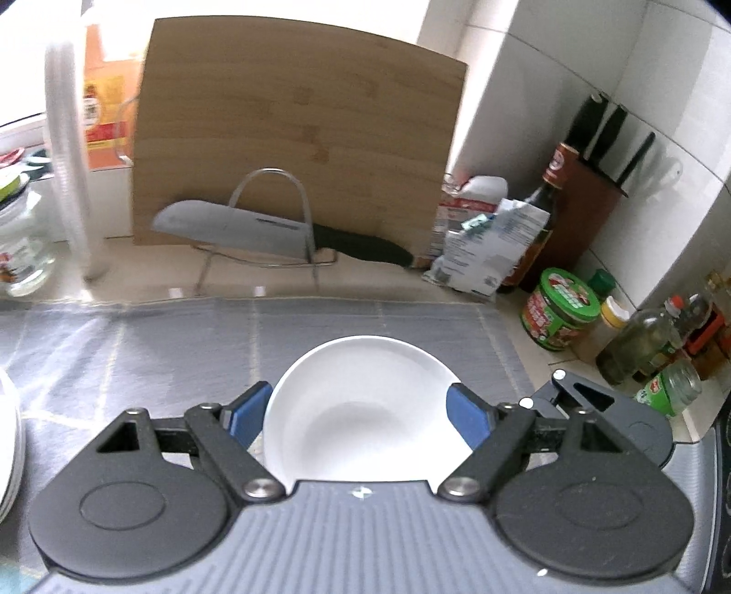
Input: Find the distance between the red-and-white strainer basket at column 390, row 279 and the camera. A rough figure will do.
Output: This photo doesn't show any red-and-white strainer basket.
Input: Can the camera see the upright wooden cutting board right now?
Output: Yes
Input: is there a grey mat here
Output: Yes
